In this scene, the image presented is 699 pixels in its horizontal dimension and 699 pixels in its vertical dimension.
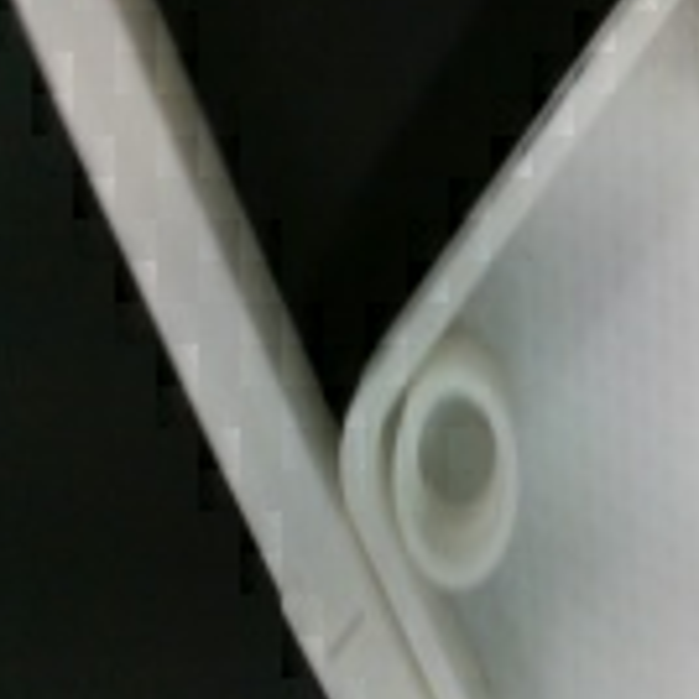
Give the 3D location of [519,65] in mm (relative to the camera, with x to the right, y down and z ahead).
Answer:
(47, -44, 226)

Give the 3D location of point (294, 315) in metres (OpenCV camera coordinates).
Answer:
(-0.016, -0.006, 0.243)

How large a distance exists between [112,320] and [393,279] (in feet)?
0.28

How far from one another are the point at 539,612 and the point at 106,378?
13.6cm

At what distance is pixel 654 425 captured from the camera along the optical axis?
23.0 centimetres

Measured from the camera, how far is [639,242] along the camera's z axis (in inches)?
8.87

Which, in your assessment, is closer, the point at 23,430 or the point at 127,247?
the point at 127,247

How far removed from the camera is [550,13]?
224 millimetres

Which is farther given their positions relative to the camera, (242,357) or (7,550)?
(7,550)

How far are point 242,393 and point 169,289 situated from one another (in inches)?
0.94

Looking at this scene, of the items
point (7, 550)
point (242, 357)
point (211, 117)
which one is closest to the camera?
point (242, 357)

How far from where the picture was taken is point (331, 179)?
238 mm

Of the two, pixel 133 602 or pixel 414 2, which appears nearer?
pixel 414 2

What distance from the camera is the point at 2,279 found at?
256 millimetres

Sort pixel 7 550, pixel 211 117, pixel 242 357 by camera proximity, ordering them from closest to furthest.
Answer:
pixel 242 357 < pixel 211 117 < pixel 7 550

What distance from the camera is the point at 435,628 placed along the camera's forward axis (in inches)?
8.63

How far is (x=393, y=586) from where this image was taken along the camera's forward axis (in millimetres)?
219

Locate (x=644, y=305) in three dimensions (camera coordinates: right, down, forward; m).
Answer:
(0.083, -0.007, 0.227)

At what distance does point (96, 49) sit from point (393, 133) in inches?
3.08

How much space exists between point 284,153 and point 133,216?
0.04 metres

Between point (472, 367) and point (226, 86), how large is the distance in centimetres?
8.5

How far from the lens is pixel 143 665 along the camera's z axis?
26.5cm

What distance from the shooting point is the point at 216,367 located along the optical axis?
218 mm
